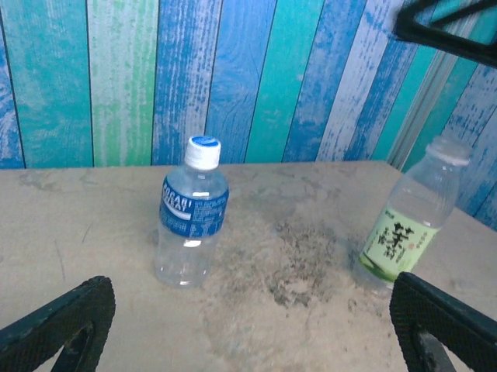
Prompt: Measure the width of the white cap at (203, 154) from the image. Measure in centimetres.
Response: roughly 2.9 centimetres

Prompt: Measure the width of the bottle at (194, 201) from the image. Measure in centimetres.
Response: roughly 6.1 centimetres

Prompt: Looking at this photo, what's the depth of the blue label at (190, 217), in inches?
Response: roughly 10.9 inches

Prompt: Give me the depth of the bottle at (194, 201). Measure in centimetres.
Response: roughly 27.0 centimetres

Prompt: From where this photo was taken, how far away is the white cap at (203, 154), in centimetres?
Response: roughly 26.5 centimetres

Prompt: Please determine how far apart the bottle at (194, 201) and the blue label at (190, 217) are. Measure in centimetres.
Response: roughly 1.7 centimetres

